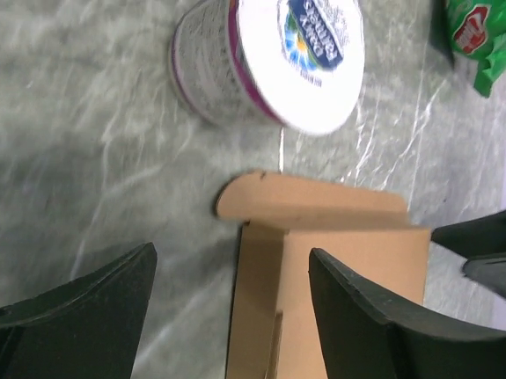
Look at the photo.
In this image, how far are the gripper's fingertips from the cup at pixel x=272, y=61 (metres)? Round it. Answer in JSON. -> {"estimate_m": 0.08}
